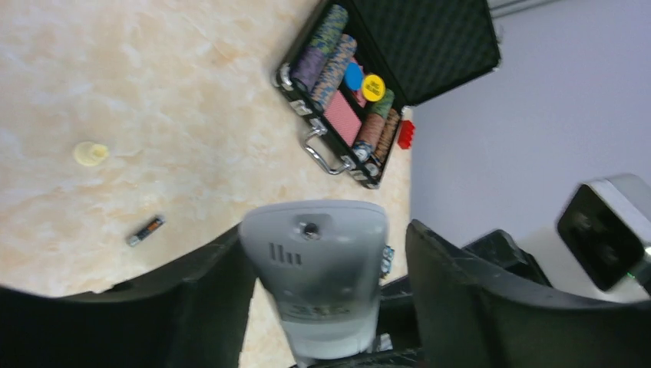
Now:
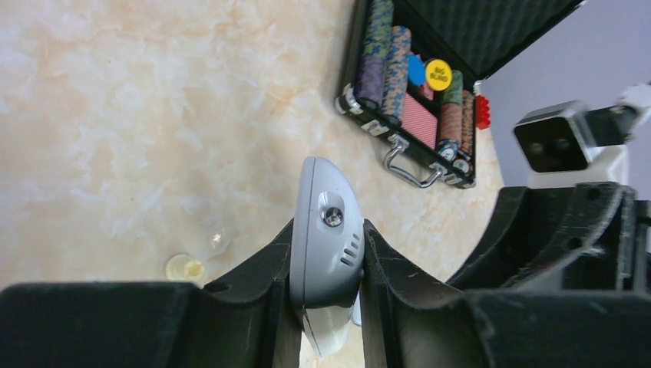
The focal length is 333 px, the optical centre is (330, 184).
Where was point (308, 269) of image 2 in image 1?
moved
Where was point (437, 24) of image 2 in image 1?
[383, 47]
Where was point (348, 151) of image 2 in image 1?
[273, 119]
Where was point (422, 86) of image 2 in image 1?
[356, 92]
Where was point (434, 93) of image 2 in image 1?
[366, 103]
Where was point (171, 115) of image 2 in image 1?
[120, 29]
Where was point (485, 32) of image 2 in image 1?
[420, 67]
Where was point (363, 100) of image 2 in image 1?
[295, 80]
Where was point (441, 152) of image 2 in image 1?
[355, 151]
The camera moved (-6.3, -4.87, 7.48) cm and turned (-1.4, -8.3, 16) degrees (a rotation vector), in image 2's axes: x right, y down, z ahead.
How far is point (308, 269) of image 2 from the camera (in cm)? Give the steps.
Match in image 1: it moved, so can't triangulate
Estimated depth ≈ 8.7 cm
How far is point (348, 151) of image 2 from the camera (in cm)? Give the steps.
Match in image 1: (273, 119)
Lens distortion: small
Corrected for the turn = (273, 119) rotated by (1.4, 8.3, -16) degrees = (304, 123)
Disparity in x = 304 − 348 = -44 px
Pixels from centre = 304 − 330 = -26 px
Depth = (focal length × move right − pixels from centre × move ahead) / disparity = (333 × (-6.3) − (-26) × 7.48) / (-44) = (-2097.9 − (-194.48)) / (-44) = -1903.42 / (-44) = 43.3 cm
